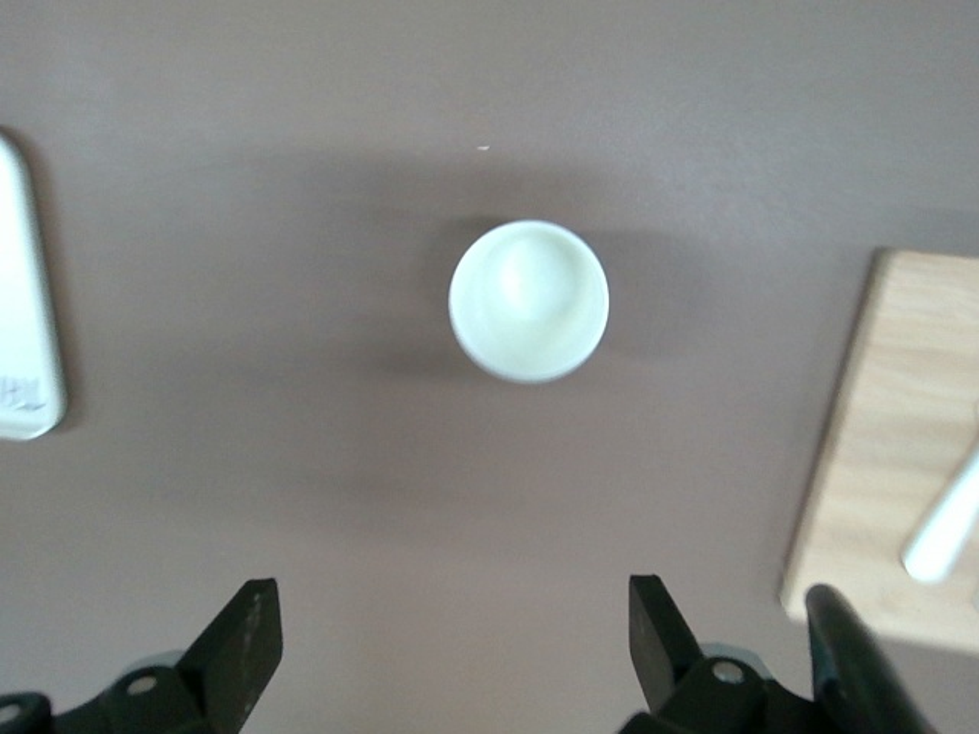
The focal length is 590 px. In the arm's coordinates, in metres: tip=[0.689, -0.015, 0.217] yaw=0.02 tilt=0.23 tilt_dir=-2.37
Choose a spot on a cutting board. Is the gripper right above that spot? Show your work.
Cutting board: at (903, 431)
Where the gripper would land: (532, 368)
Error right in the image ~ 0.218 m
Error up in the image ~ -0.027 m
Image right, in the arm's axes = (cos(yaw), sin(yaw)) = (cos(0.02), sin(0.02)) = (1.000, 0.020)
Image up, in the arm's axes = (-sin(yaw), cos(yaw)) = (-0.020, 1.000)
Move = error right * image right + error up * image up = 0.218 * (1.000, 0.020) + (-0.027) * (-0.020, 1.000) = (0.219, -0.023) m
New position = tip + move = (0.689, -0.015) + (0.219, -0.023) = (0.908, -0.038) m
Distance to move = sqrt(0.219**2 + (-0.023)**2) = 0.220 m
Lined up (within 0.02 m)? 0.220 >= 0.02, so no
